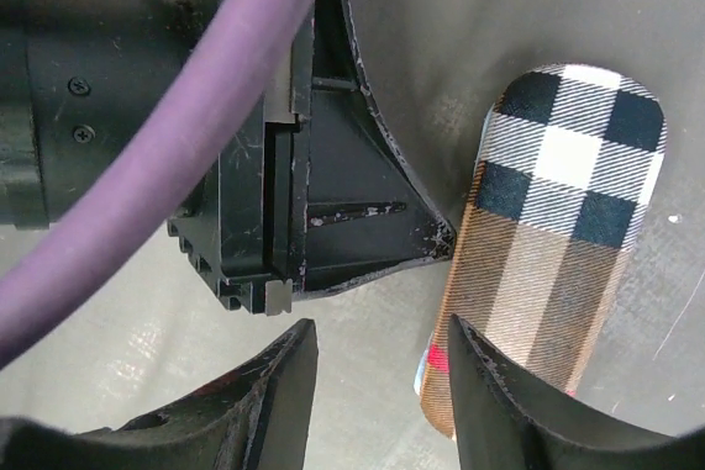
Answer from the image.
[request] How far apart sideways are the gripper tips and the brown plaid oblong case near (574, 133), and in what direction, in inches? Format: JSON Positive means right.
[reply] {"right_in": 2.6}
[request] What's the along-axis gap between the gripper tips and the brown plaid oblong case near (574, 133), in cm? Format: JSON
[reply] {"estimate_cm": 6.2}
